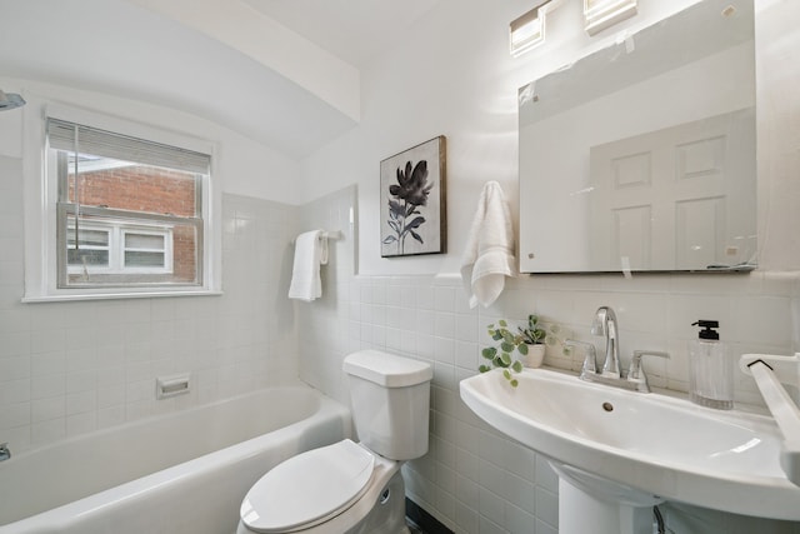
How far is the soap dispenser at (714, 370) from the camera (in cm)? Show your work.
Endpoints: (713, 320), (712, 408)
Real size ≈ 21.0 cm
Apparent size = √((713 − 712)² + (408 − 320)²) = 88 px
Focal length ≈ 320 px
Distance = focal length × real size ÷ apparent size = 320 × 21.0 ÷ 88 = 76.4 cm
